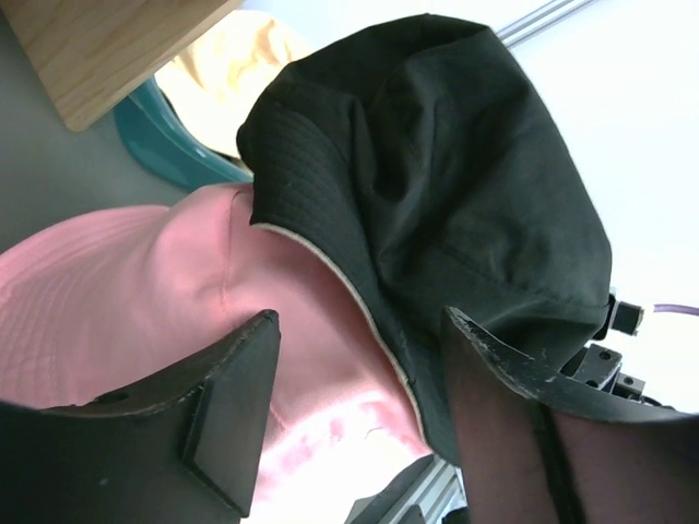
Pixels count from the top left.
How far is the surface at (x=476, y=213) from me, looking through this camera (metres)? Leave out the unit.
0.161
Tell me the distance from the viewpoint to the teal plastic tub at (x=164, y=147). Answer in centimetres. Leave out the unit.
39.6
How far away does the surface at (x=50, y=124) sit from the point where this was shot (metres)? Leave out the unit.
0.357
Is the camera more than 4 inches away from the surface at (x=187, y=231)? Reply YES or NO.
YES
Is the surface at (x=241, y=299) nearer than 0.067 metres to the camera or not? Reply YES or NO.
NO
